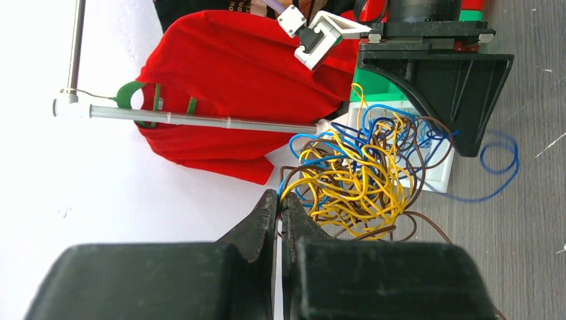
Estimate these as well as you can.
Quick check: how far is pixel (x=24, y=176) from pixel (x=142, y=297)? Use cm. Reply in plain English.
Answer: Just about 79.2 cm.
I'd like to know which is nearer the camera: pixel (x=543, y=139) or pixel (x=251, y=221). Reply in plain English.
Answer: That's pixel (x=251, y=221).
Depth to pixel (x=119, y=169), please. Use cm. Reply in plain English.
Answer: The camera is 68.1 cm from pixel (x=119, y=169).
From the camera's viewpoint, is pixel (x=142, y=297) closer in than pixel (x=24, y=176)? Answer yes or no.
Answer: yes
